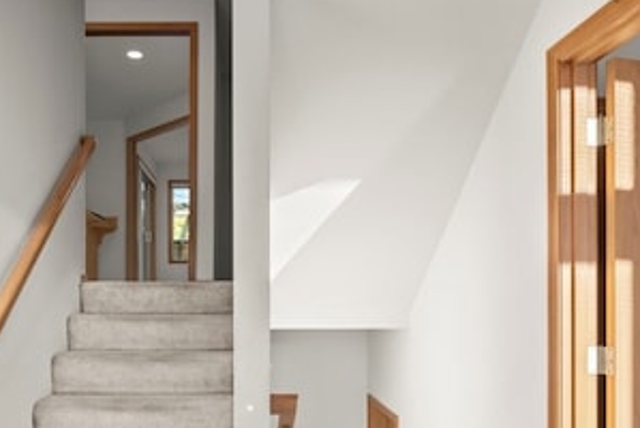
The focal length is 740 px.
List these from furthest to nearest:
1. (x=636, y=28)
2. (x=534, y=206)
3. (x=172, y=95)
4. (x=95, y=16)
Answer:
1. (x=172, y=95)
2. (x=95, y=16)
3. (x=534, y=206)
4. (x=636, y=28)

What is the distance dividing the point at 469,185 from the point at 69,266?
1960mm

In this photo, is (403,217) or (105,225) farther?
(105,225)

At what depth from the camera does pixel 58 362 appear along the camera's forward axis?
325 centimetres

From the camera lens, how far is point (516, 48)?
9.14 feet

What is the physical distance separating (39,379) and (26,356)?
8.2 inches

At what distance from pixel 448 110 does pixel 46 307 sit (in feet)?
6.22

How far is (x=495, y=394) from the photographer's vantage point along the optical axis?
2945 mm

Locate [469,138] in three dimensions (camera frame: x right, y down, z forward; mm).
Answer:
(598, -297, 3180)

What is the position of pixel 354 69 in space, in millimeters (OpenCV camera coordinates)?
(116, -528, 2894)

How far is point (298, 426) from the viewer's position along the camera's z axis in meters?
5.56

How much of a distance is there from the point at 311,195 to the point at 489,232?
822 mm

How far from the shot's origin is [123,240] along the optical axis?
607 centimetres

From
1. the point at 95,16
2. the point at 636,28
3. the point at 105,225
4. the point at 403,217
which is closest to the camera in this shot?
the point at 636,28

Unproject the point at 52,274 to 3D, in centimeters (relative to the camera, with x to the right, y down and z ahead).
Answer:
(-123, 28, 330)

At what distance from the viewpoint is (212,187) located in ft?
15.7

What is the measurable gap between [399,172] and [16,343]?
177 cm

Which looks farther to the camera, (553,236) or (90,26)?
(90,26)

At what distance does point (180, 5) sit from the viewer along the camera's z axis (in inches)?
183

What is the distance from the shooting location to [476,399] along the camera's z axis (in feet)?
10.4

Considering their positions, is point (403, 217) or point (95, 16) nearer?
point (403, 217)

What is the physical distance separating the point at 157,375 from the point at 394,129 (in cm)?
148

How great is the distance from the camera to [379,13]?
2.67 m
